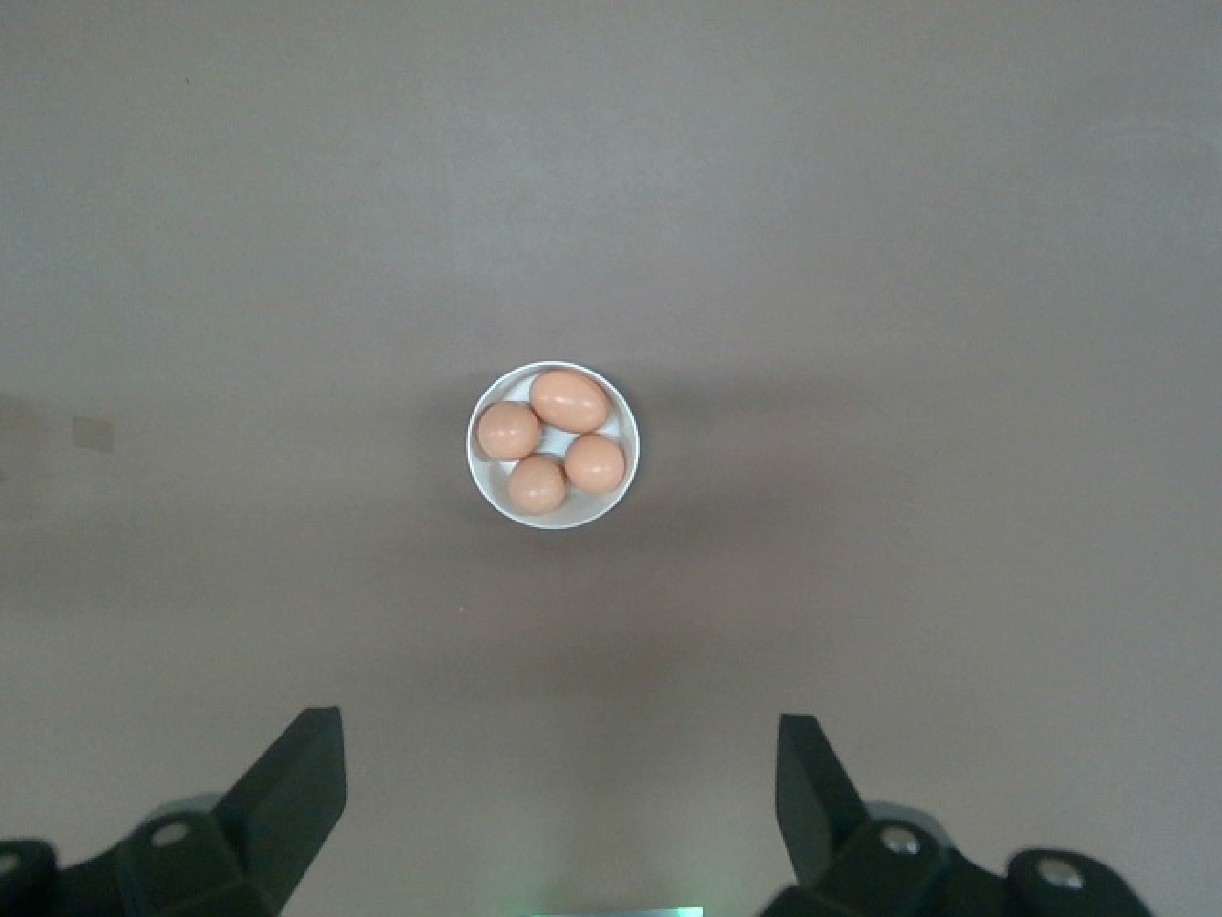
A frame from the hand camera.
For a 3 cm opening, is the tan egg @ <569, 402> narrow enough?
No
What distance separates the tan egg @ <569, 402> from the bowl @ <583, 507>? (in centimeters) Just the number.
7.7
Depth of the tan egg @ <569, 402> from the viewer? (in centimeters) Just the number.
51.0
